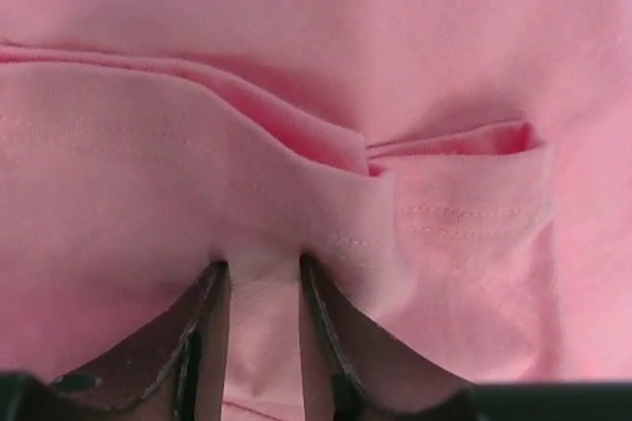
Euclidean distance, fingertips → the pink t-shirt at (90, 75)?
About 2.6 inches.
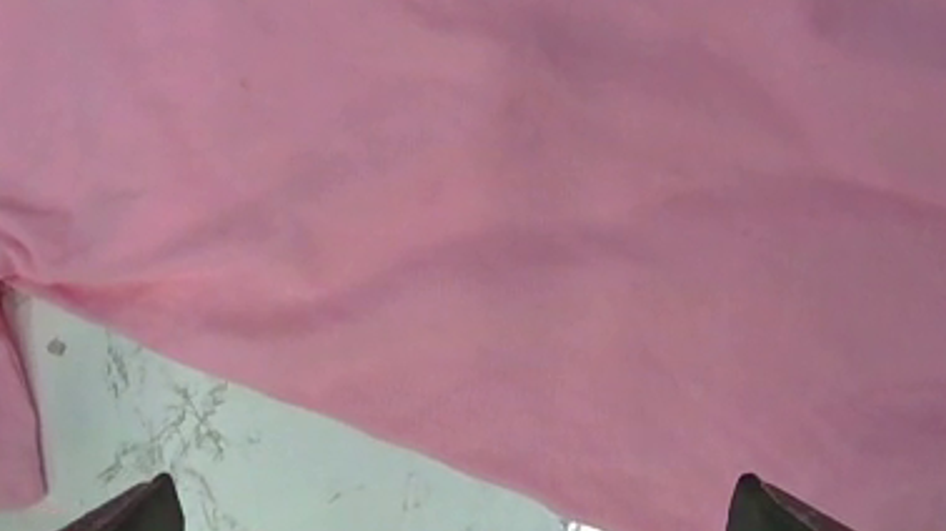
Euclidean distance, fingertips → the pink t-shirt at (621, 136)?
About 5.6 inches.
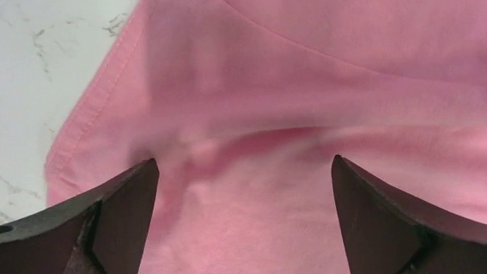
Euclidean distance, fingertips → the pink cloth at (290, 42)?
About 2.2 inches.
